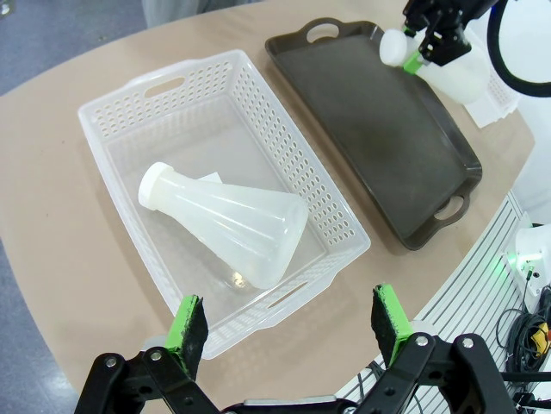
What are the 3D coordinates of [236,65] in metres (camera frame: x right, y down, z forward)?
(-0.049, -0.184, 0.366)

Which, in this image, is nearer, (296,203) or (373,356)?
(296,203)

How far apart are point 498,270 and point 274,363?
695mm

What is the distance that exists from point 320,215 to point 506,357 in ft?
2.482

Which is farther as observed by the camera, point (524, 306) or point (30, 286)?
point (524, 306)

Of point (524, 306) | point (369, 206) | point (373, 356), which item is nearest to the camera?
point (373, 356)

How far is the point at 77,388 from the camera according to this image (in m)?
0.262

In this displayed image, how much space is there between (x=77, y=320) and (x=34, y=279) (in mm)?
73

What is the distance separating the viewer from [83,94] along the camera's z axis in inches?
14.01

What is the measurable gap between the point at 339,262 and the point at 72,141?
36.0 centimetres

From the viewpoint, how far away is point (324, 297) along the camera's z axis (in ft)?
1.245

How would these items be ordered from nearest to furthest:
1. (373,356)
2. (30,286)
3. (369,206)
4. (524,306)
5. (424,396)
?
(30,286) → (373,356) → (369,206) → (424,396) → (524,306)

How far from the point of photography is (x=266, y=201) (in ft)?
0.987

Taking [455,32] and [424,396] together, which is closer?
[455,32]

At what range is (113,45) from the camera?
38.7 centimetres

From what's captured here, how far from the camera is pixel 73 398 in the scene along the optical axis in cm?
88.6

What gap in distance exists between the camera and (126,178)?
0.346m

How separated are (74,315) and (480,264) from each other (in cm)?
83.6

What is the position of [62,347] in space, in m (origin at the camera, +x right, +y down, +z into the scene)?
(-0.241, 0.154, 0.271)

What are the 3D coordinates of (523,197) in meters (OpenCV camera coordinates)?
(1.340, -0.070, 1.299)

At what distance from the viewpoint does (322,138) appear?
1.457ft

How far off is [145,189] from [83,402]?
0.260 m

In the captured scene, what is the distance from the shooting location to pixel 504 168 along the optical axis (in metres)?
0.589
